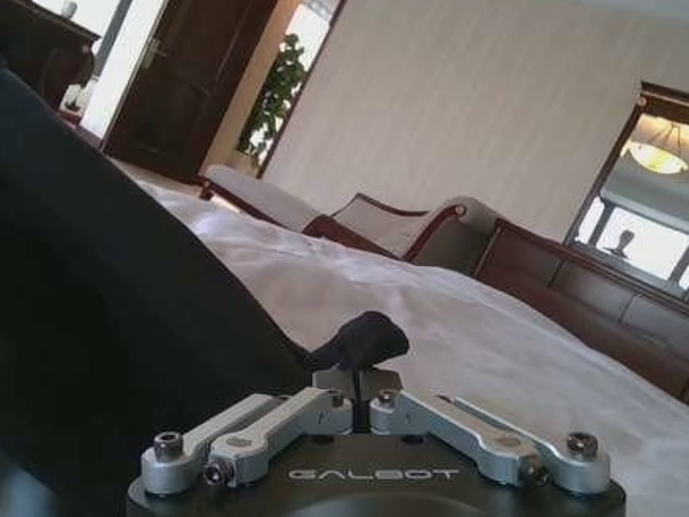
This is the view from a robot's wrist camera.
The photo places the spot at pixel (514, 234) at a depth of 3.18 m.
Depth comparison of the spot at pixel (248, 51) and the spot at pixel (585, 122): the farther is the spot at pixel (248, 51).
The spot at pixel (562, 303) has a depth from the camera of 2.99 m.
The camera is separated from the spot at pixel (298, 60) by 5.29 m.
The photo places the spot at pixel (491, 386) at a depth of 0.63 m.
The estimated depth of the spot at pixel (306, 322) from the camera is 0.56 m.
